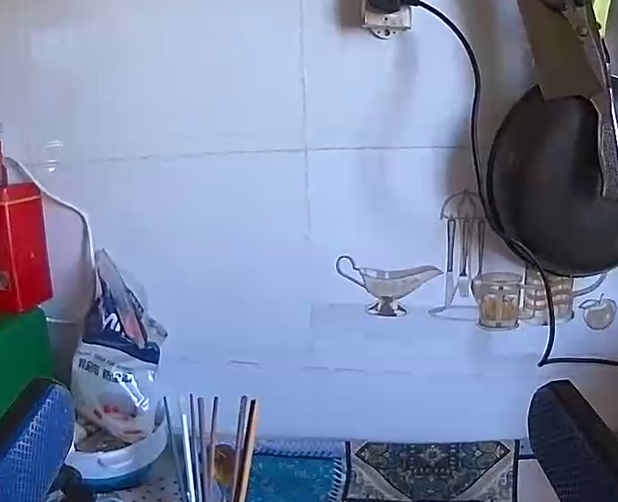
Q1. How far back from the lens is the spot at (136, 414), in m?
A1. That's 0.674 m.

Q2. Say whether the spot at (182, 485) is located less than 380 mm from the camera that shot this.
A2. nope

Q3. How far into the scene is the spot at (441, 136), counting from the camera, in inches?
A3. Estimated at 24.4 in.

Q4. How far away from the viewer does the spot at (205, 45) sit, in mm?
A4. Approximately 655 mm.

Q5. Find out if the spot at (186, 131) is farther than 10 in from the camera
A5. yep

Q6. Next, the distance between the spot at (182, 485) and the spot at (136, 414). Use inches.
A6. That's roughly 6.4 in.

